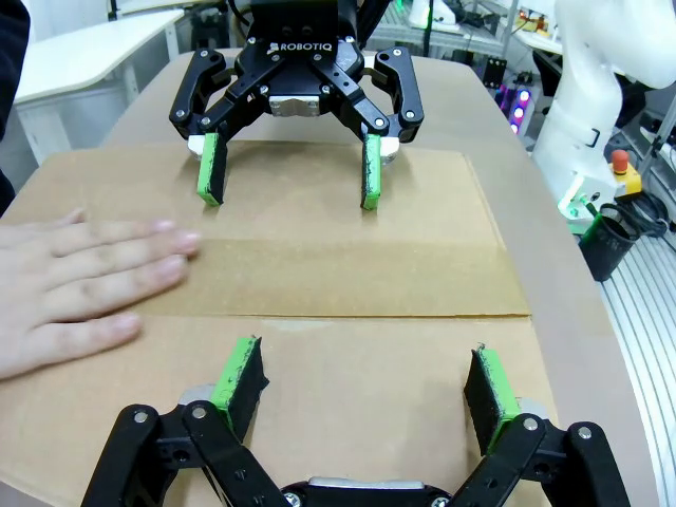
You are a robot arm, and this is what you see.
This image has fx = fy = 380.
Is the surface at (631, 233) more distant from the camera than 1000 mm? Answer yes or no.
no
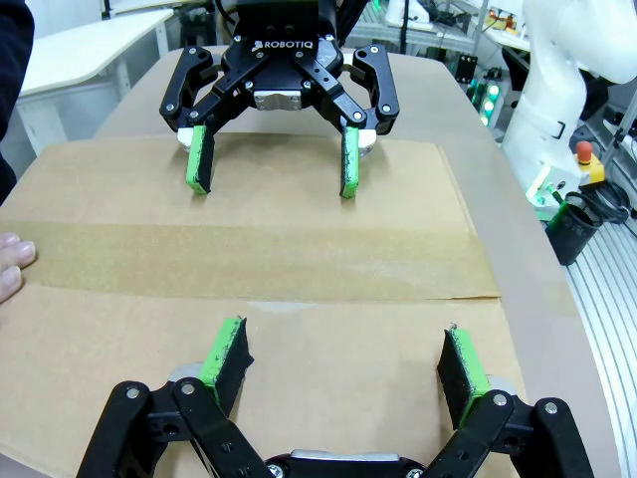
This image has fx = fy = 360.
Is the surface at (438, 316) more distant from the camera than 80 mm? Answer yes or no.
yes
